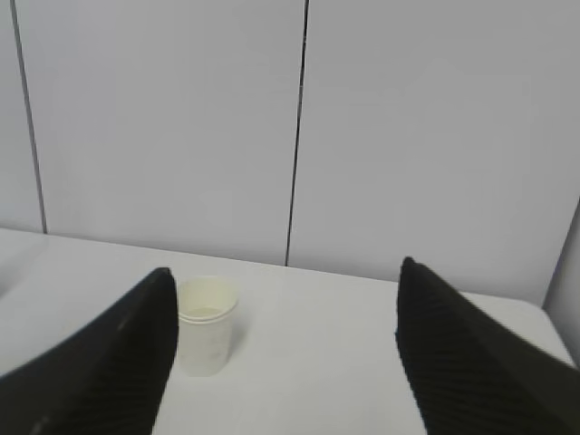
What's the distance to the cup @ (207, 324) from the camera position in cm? 45.3 centimetres
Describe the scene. A cream-white, cup-like object stands on a white surface, with pale upright panels behind it. Two dark gripper fingers reach in from the bottom corners, and the rest of the surface is mostly bare.
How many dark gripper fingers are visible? Two.
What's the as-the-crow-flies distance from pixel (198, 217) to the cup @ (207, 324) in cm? 28.1 centimetres
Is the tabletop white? Yes, it's white.
